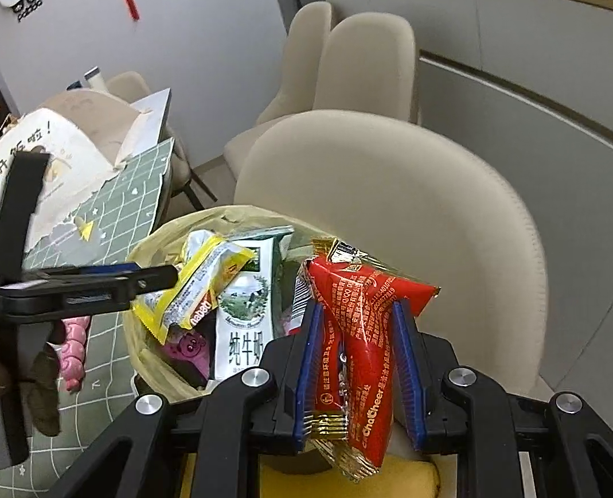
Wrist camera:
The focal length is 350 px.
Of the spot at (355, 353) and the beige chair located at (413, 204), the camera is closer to the spot at (355, 353).
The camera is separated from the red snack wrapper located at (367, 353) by 10.9 cm.
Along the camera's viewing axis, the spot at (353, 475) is 10.2 cm out.
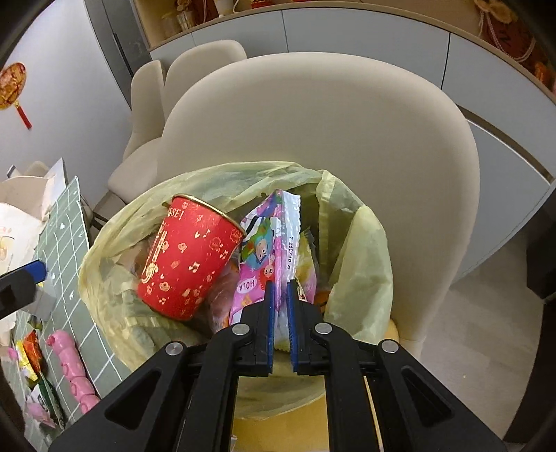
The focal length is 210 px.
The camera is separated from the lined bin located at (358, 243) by 15.2 cm.
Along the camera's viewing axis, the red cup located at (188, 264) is 13.9 cm out.
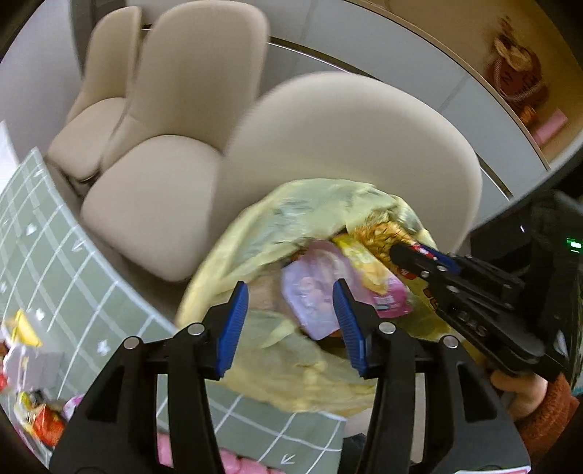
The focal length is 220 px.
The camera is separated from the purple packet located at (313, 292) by 19.0 cm.
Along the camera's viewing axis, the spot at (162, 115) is 57.0 cm out.
